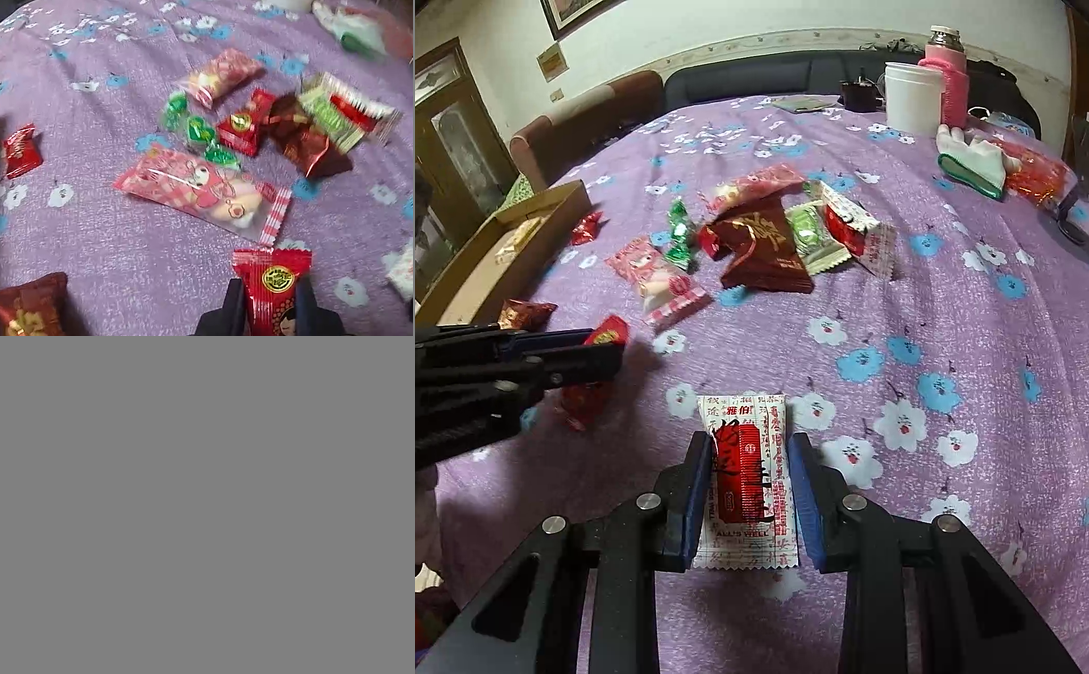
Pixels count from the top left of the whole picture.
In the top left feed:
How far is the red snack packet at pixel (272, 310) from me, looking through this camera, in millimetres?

105 mm

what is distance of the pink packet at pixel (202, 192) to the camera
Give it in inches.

6.0 in

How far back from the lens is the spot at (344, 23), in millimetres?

355 mm

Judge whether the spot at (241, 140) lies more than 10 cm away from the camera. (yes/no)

yes

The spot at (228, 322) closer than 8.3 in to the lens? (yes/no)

yes

